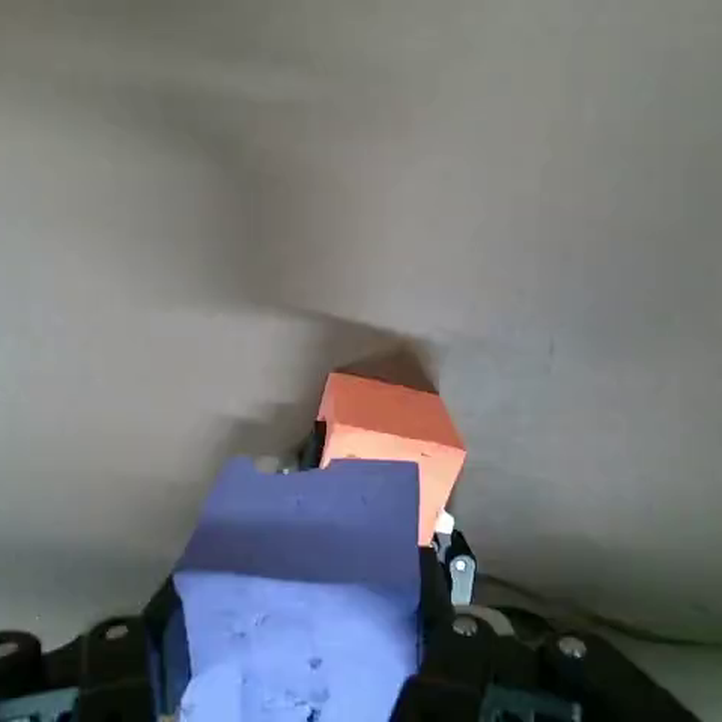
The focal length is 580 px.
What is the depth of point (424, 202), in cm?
27.0
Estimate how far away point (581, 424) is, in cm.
31.2
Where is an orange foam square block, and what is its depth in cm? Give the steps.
Location: (378, 420)
Edges: (327, 425), (454, 480)
Size in pixels = √((454 − 327)² + (480 − 425)²) = 138 px
Physical size ≈ 5.6 cm
Distance from the camera = focal length × physical size ÷ size in pixels = 580 × 5.6 ÷ 138 = 23.5 cm
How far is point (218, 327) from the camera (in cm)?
29.0
